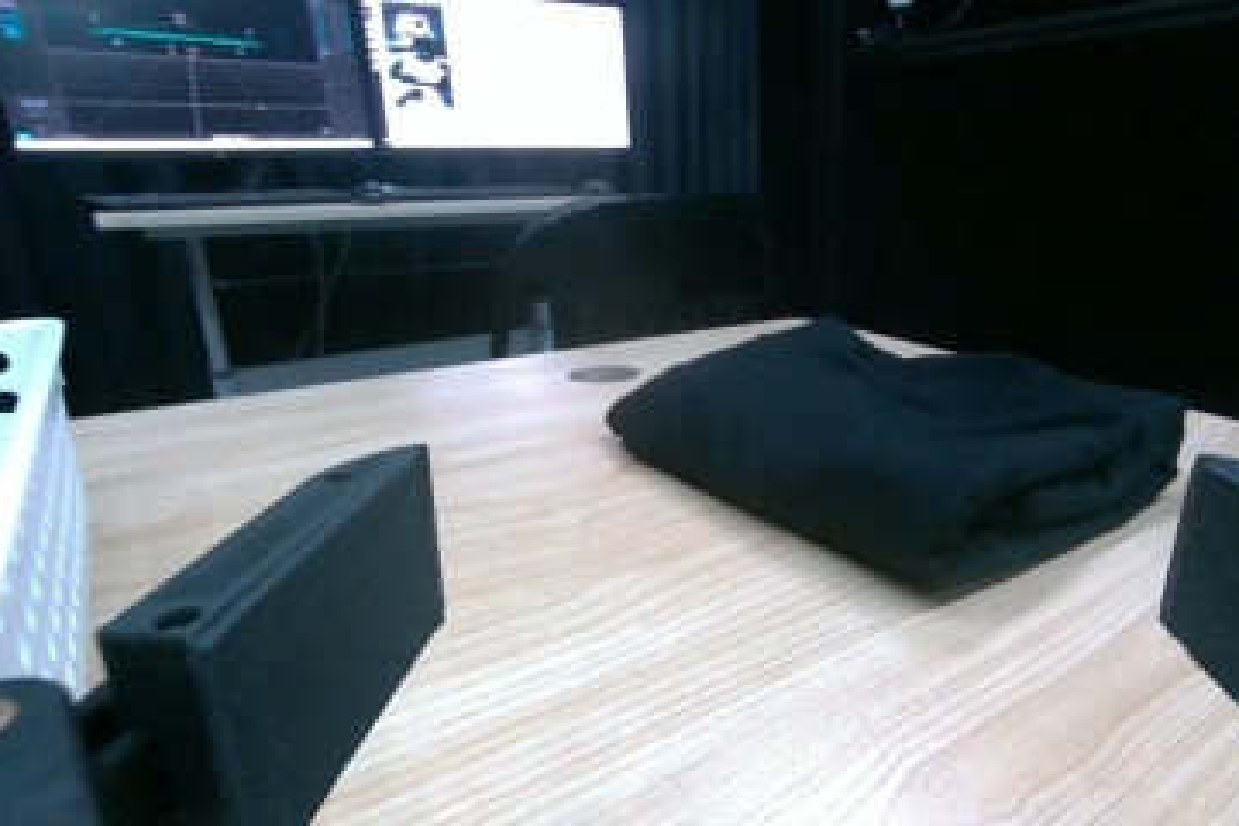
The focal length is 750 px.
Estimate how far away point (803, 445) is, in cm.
29.0
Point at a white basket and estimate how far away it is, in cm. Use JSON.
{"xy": [32, 548], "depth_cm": 16.3}
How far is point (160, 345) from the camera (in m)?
1.745
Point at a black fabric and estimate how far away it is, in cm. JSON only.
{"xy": [948, 466], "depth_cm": 25.0}
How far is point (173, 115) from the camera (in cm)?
143.9
